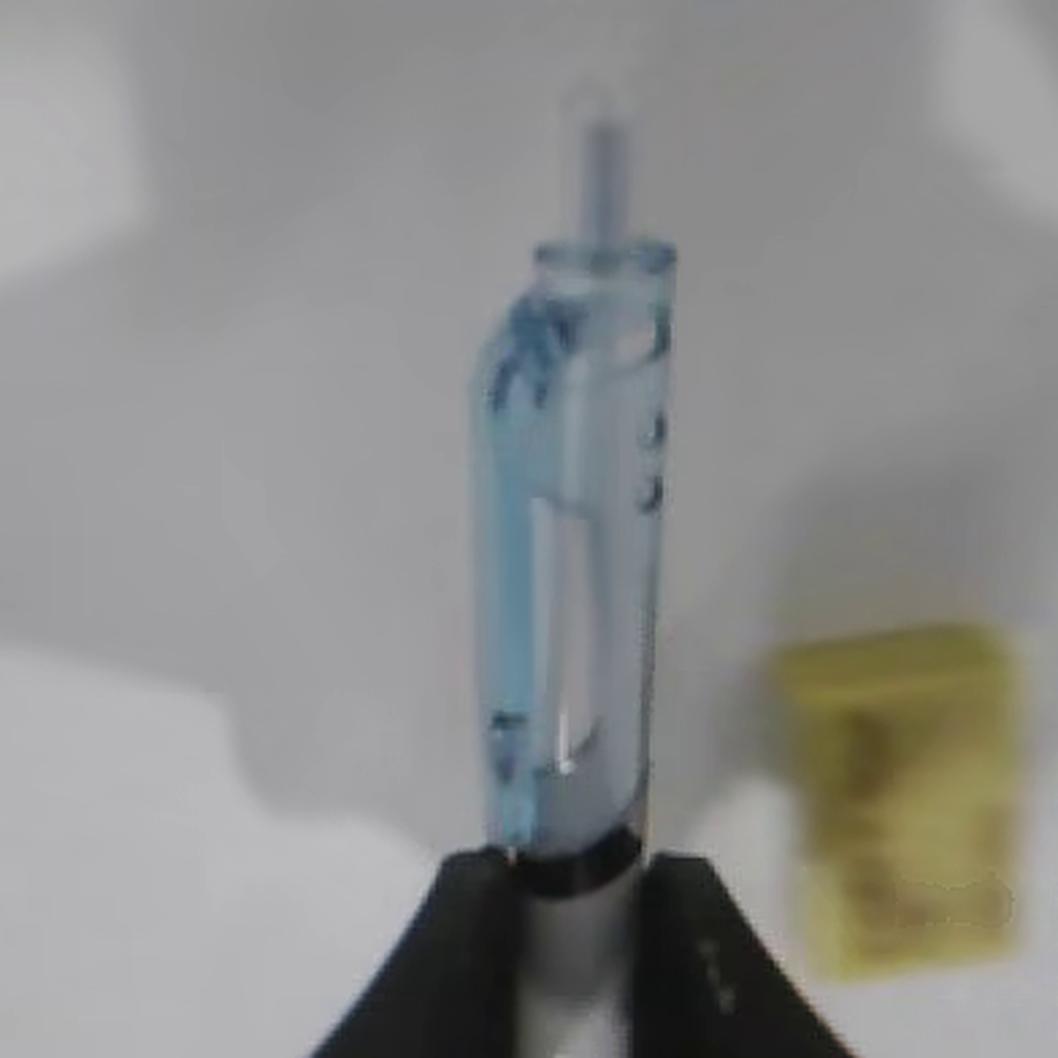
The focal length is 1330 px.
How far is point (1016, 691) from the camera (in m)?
0.132
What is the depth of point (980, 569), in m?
0.137
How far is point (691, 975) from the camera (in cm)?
9.5
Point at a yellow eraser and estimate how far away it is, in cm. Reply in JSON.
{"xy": [905, 715], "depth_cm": 13.0}
